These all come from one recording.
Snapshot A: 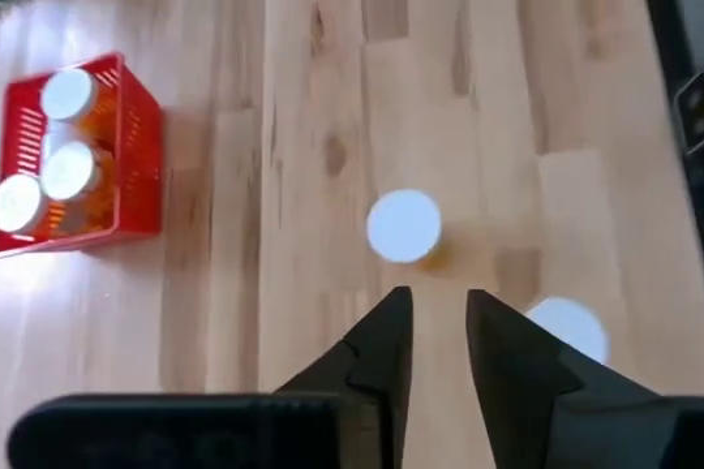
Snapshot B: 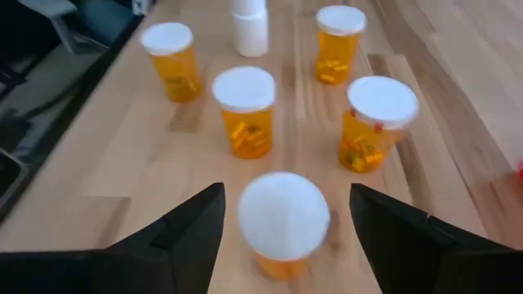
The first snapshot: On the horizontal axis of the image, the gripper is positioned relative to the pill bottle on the right.
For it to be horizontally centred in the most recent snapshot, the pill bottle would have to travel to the left.
